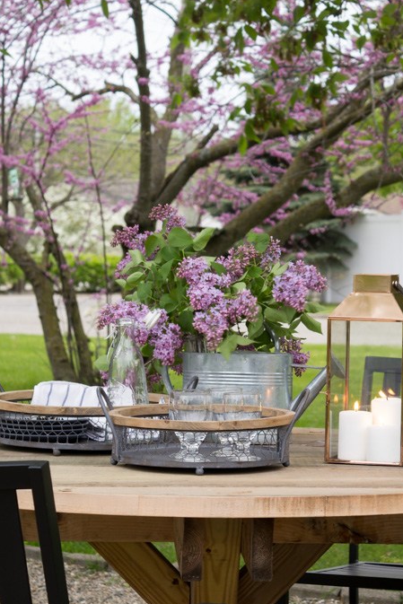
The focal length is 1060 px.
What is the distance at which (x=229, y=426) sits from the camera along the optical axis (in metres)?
1.84

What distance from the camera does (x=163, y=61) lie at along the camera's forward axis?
25.7 feet

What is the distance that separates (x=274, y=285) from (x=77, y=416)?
518 mm

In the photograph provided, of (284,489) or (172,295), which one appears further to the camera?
(172,295)

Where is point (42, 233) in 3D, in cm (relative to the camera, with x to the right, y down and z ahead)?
(-123, -53, 820)

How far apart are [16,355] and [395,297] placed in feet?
31.2

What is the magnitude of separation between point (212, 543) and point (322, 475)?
0.79 feet

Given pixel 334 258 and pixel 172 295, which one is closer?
pixel 172 295

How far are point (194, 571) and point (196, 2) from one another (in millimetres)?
3995

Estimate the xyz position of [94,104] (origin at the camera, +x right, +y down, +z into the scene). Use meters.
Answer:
(-0.76, -1.41, 7.53)

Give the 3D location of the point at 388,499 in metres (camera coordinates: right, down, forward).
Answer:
(0.29, 0.31, 1.68)

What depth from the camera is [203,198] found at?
8721 mm

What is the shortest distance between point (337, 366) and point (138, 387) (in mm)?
435

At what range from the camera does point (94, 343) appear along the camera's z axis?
9.82 meters

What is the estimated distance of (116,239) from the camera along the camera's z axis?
8.22ft

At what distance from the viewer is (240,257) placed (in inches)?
91.9

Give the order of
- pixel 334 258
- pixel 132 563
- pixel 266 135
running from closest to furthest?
pixel 132 563, pixel 266 135, pixel 334 258

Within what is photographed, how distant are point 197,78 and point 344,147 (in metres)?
2.13

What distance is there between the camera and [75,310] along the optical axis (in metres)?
7.37

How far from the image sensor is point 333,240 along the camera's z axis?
74.2 ft

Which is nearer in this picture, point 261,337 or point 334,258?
point 261,337

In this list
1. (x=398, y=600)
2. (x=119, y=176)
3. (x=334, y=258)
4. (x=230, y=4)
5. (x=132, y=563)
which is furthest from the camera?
(x=334, y=258)

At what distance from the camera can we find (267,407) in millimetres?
2038
